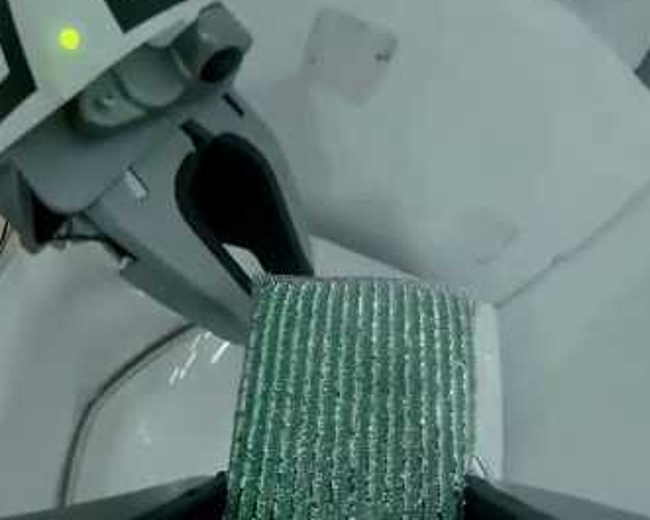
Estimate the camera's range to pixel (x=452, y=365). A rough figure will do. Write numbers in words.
Eighty-two millimetres.

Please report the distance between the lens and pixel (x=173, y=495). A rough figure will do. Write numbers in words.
Fifty-three millimetres.

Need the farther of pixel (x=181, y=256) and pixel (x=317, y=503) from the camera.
Pixel (x=181, y=256).

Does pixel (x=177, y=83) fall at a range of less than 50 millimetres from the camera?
Nope.

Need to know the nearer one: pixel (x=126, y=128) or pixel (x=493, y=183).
Pixel (x=126, y=128).

